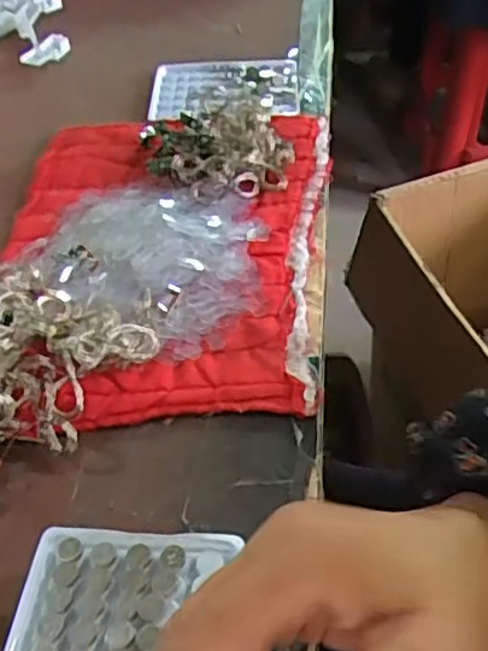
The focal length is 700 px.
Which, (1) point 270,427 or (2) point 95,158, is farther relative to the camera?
(2) point 95,158

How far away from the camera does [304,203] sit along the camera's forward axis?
524 mm

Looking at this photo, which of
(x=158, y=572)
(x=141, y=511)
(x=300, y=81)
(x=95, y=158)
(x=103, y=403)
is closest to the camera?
(x=158, y=572)

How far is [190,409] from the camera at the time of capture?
0.41 m

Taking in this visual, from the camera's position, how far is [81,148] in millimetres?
585

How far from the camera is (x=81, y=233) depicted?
1.675 feet

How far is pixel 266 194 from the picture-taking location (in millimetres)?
532

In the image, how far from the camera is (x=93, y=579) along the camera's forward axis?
31.8cm

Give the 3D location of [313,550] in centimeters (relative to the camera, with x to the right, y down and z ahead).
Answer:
(2.1, 6.7, 20.6)

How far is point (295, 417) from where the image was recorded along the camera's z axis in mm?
403

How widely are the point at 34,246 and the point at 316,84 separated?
30.6cm

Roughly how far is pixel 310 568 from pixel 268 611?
17 mm

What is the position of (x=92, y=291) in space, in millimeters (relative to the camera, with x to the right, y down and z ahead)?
(-98, -22, 474)

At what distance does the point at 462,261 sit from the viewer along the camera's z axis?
1.00 m

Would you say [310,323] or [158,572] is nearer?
[158,572]

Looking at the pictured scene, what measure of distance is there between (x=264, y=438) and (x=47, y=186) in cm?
28.1

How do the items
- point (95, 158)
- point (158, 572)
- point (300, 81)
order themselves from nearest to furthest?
point (158, 572) < point (95, 158) < point (300, 81)

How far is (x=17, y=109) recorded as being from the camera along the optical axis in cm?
66.8

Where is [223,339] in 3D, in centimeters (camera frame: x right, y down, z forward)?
(-1.2, 0.9, 44.5)

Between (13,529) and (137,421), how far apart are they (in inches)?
3.32

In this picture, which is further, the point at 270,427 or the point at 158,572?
the point at 270,427

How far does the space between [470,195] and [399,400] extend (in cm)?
29.9

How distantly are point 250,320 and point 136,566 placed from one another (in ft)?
0.59
